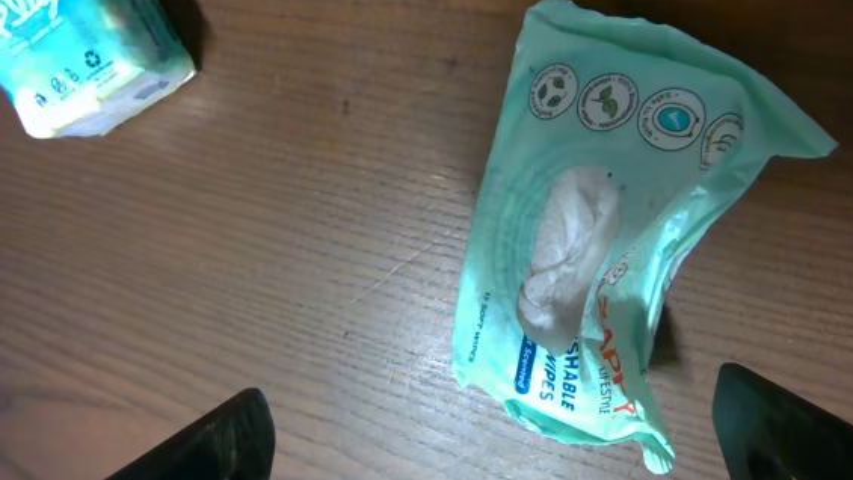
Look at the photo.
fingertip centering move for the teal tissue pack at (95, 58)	115 mm to the left, then 61 mm up.
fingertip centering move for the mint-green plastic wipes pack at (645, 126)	37 mm to the right, then 49 mm up.
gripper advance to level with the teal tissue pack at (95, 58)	81 mm.
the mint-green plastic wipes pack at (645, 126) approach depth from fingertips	38 mm.
